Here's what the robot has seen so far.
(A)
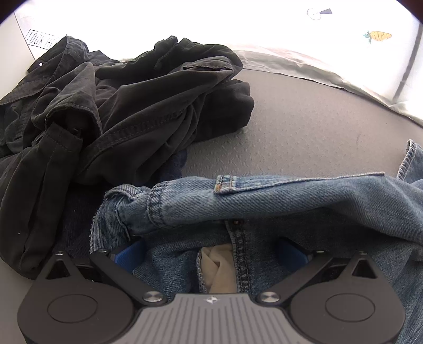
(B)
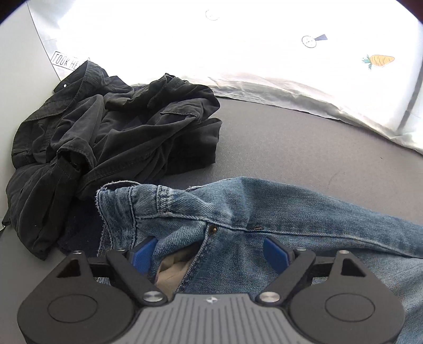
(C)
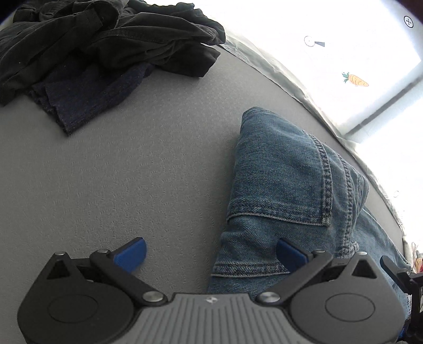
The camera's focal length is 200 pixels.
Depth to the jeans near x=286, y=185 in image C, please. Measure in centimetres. 15.9 centimetres
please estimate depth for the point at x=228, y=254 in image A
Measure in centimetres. 11.9 centimetres
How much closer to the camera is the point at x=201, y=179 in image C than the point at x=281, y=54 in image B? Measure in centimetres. 10.0 centimetres
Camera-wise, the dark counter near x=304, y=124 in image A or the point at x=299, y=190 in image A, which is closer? the point at x=299, y=190 in image A
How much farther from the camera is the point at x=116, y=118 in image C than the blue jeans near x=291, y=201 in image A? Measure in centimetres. 9.4 centimetres
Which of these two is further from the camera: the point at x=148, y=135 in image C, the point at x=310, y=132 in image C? the point at x=310, y=132 in image C
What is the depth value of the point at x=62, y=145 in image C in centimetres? 14.9 centimetres
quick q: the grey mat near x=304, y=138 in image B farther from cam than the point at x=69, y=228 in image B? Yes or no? yes
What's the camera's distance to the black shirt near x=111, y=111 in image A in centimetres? 15.1 centimetres
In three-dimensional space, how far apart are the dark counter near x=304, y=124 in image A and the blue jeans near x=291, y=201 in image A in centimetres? 19.0 centimetres
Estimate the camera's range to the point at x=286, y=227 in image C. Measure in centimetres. 15.2 centimetres
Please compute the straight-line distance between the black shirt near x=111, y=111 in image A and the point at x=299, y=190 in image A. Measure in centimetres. 16.4 centimetres
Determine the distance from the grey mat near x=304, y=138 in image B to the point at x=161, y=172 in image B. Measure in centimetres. 23.1 centimetres
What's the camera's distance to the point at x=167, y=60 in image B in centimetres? 39.4 centimetres
